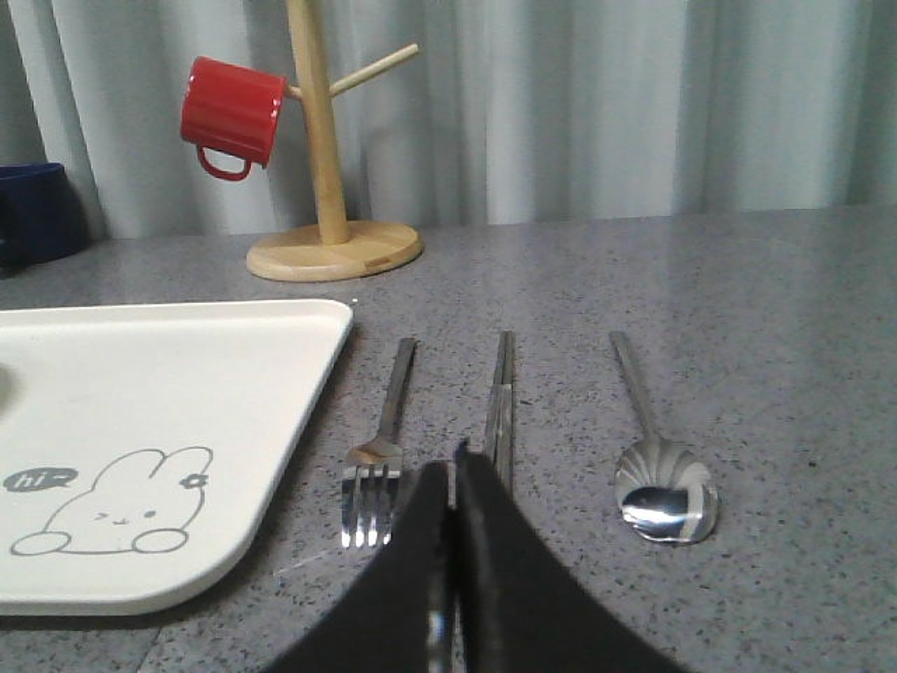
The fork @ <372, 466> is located 17 centimeters from the end effector's fingertips.
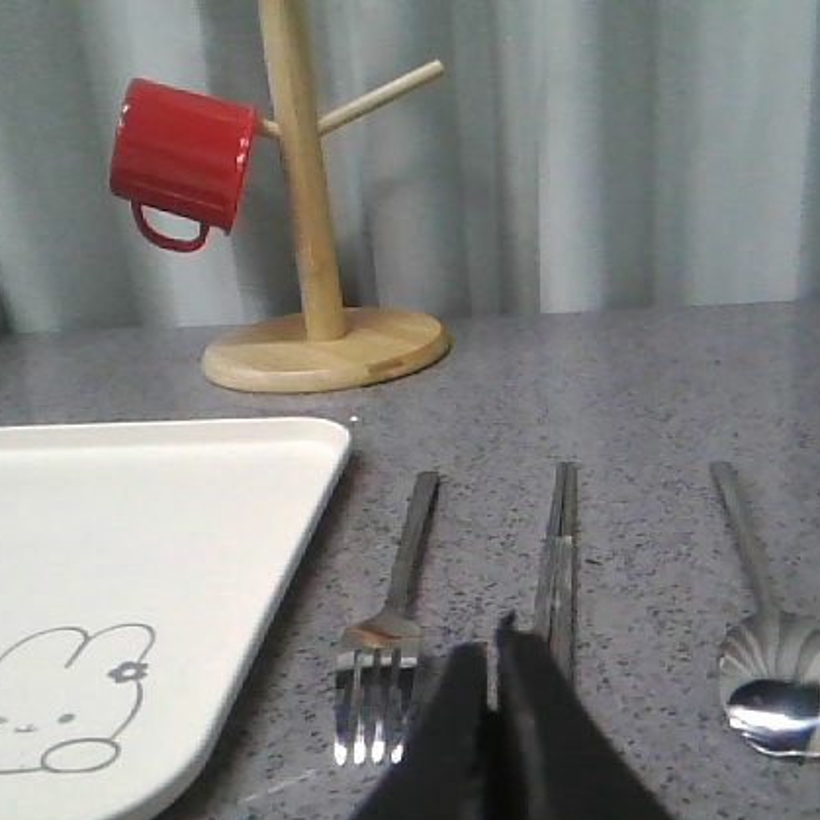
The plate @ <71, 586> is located 28 centimeters from the end effector's fingertips.
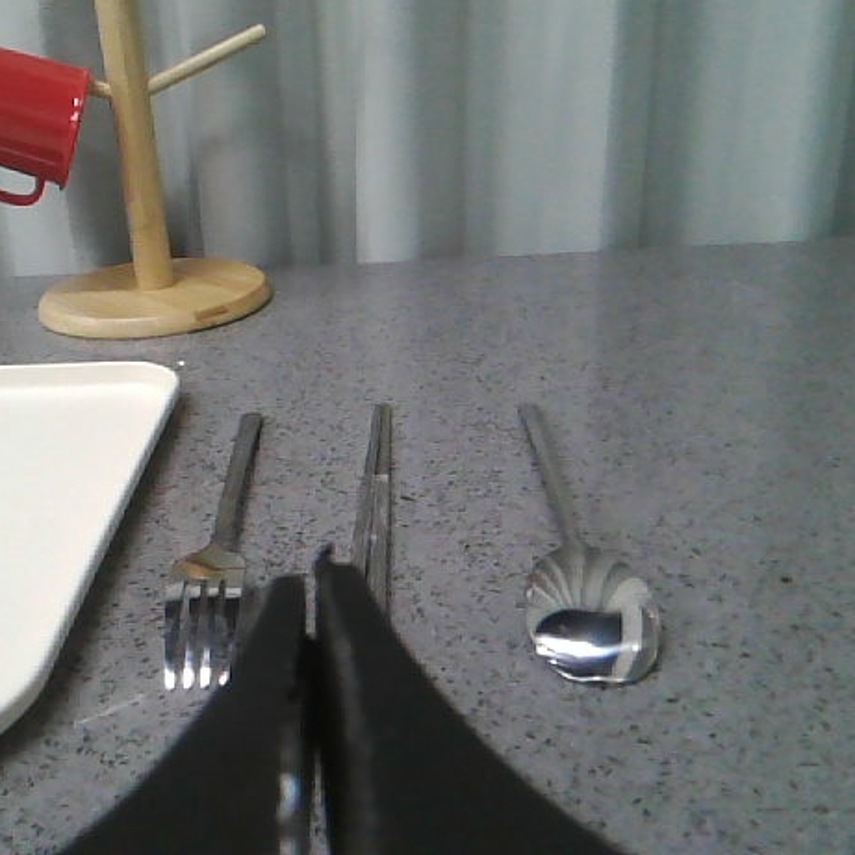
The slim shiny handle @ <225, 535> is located 21 centimeters from the end effector's fingertips.
